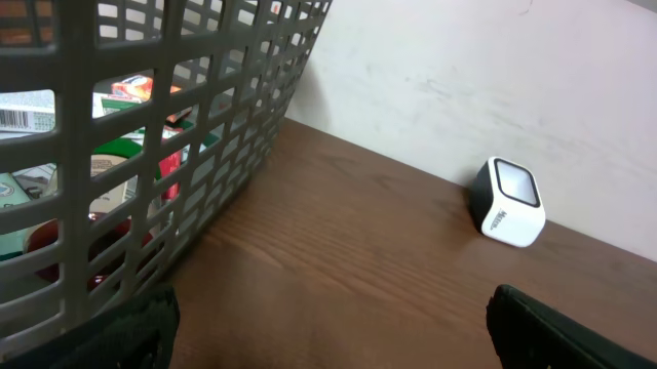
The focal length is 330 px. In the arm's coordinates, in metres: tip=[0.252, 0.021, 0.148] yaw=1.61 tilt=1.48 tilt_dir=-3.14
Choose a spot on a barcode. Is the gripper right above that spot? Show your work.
Barcode: pixel (14, 119)
Spot straight below the gripper: below the picture
Offset right in the picture: about -0.241 m
Offset up in the picture: about 0.202 m
Picture right, in the arm's axes = (cos(yaw), sin(yaw)) = (cos(1.61), sin(1.61)) = (-0.039, 0.999)
Picture up, in the arm's axes = (-sin(yaw), cos(yaw)) = (-0.999, -0.039)
Move = offset right * picture right + offset up * picture up = -0.241 * (-0.039, 0.999) + 0.202 * (-0.999, -0.039) = (-0.192, -0.249) m
Target = tip + move = (0.252, 0.021) + (-0.192, -0.249) = (0.060, -0.228) m
Distance to move = sqrt((-0.192)^2 + (-0.249)^2) = 0.314 m
Lined up (within 0.02 m)? 0.314 >= 0.02, so no
